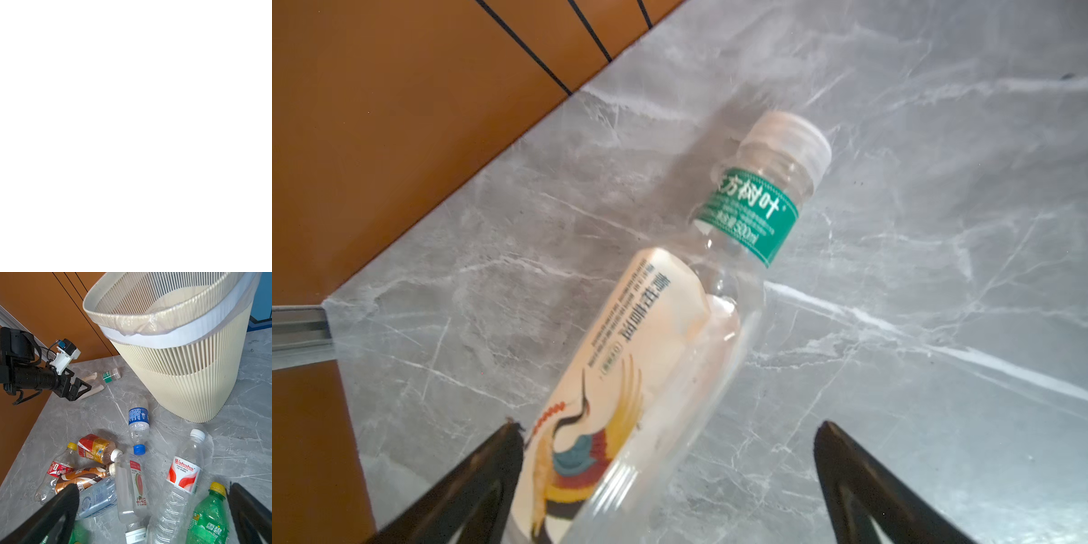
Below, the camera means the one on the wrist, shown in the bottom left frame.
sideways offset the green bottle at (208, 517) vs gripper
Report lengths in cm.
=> 9.7 cm right
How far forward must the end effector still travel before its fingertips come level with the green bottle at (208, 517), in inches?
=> 3.5 in
